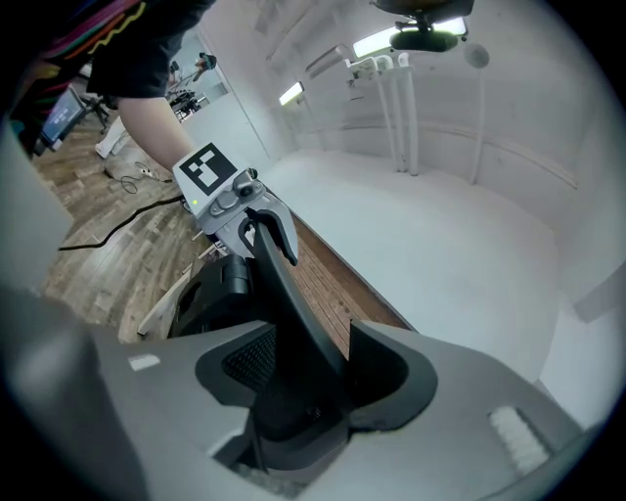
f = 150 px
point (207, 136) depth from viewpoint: 289.0 centimeters
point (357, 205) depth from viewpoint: 150.9 centimeters
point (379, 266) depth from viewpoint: 101.0 centimeters
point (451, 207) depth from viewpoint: 101.6 centimeters
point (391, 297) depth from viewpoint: 83.8 centimeters
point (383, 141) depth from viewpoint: 176.9 centimeters
